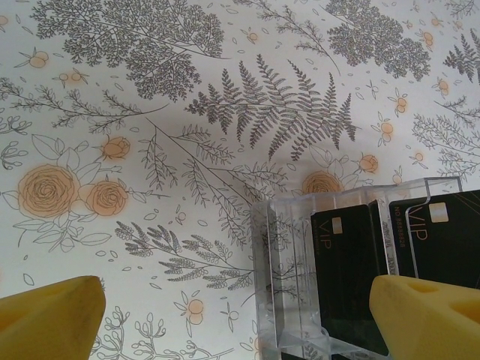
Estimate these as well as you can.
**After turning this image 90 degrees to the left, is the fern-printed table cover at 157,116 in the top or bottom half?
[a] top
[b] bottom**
[b]

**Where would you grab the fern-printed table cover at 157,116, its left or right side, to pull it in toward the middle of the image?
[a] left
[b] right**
[b]

